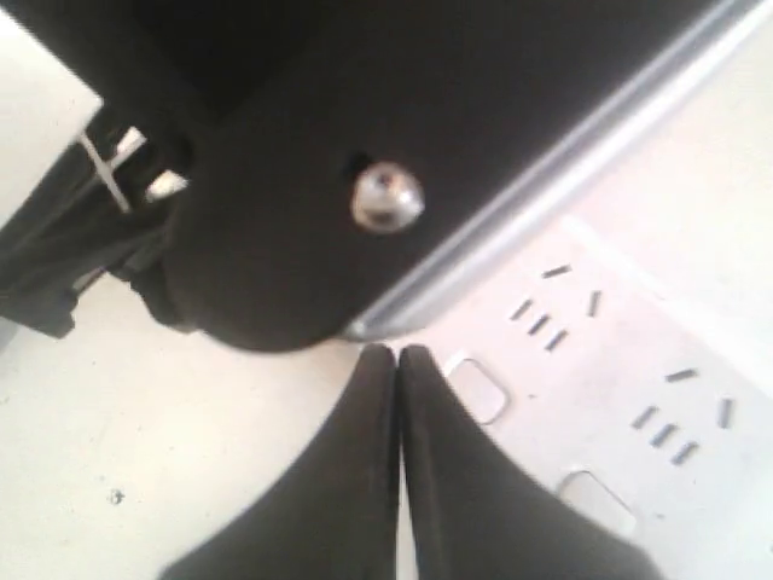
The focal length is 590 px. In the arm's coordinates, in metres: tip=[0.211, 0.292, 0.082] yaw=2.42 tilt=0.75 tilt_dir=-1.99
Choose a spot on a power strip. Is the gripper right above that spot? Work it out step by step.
Power strip: at (564, 357)
Where the gripper would land: (441, 449)
Offset right in the picture ≈ 0.039 m
Offset up in the picture ≈ 0.027 m
Picture right, in the arm's axes = (cos(yaw), sin(yaw)) = (cos(2.42), sin(2.42)) = (-0.751, 0.661)
Picture up, in the arm's axes = (-sin(yaw), cos(yaw)) = (-0.661, -0.751)
Move = offset right × picture right + offset up × picture up = 0.039 × (-0.751, 0.661) + 0.027 × (-0.661, -0.751) = (-0.047, 0.006) m
Goal = tip + move = (0.211, 0.292) + (-0.047, 0.006) = (0.164, 0.298) m
Length of the move = √((-0.047)² + 0.006²) = 0.047 m
Lined up (within 0.02 m)? 0.047 ≥ 0.02, so no
